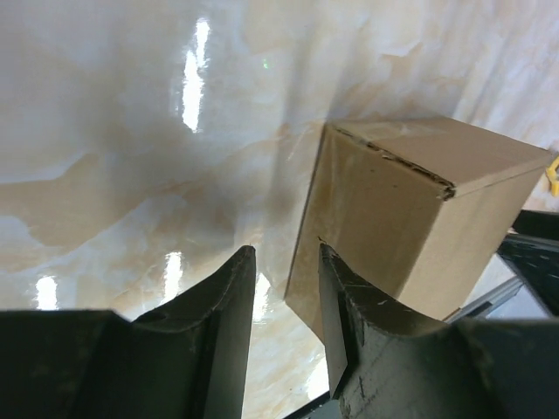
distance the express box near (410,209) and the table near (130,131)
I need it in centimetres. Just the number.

9.7

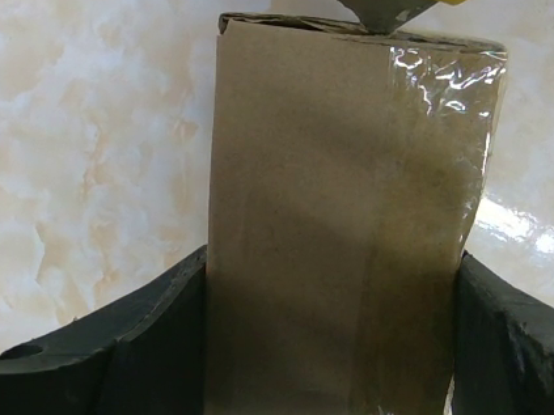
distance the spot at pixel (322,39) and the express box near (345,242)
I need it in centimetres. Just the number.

4.4

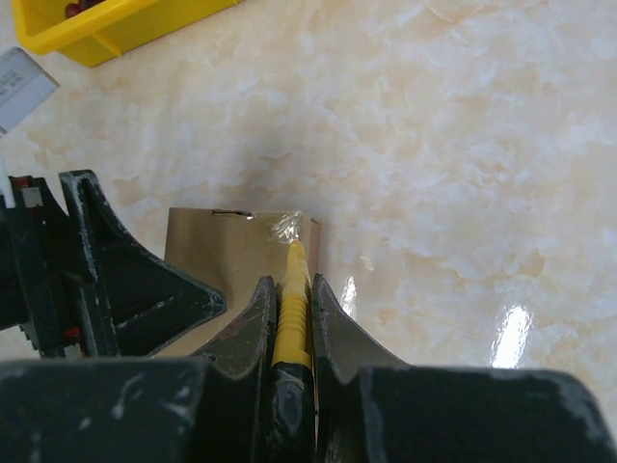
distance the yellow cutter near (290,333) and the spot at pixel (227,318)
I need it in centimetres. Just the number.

16.4

